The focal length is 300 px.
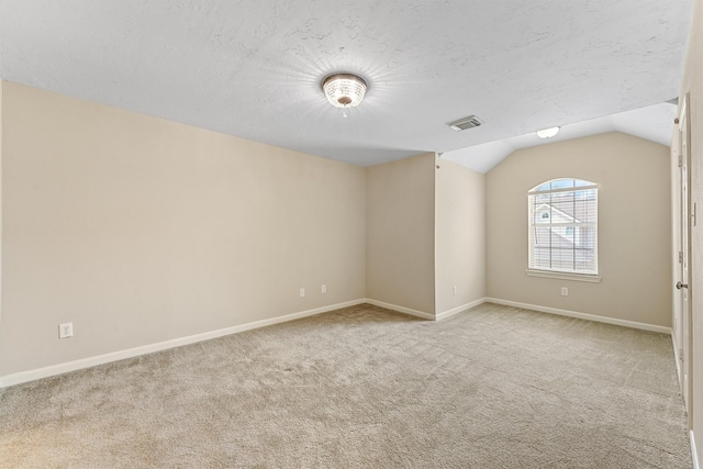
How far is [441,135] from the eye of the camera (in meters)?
3.60

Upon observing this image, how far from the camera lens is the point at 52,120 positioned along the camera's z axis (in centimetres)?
255

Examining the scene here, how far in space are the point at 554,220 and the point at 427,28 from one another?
164 inches

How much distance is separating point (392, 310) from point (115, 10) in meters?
4.36

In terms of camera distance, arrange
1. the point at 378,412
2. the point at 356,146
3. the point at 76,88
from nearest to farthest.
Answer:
the point at 378,412, the point at 76,88, the point at 356,146

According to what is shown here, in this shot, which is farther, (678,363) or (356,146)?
(356,146)

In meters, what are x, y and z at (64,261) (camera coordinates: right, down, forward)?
(-2.47, 0.24, 2.60)

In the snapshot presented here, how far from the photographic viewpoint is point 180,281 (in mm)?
3246

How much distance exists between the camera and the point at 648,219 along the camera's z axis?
150 inches

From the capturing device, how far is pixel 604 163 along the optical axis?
416 cm

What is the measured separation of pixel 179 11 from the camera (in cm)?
162

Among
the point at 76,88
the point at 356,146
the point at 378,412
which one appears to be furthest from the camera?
the point at 356,146

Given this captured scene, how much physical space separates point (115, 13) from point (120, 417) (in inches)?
96.0

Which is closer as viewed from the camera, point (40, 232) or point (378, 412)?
point (378, 412)

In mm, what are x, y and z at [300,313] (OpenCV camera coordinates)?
(-731, 1131, 4312)

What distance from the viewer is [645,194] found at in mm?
3828

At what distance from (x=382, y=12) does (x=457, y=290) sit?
157 inches

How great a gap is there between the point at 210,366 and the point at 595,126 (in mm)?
5282

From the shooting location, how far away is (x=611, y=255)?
4.12 meters

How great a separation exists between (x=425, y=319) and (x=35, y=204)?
170 inches

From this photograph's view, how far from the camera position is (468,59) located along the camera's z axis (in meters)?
2.03

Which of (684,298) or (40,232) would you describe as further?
(40,232)

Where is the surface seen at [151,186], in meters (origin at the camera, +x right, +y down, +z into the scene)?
(-2.03, -0.49, 3.05)
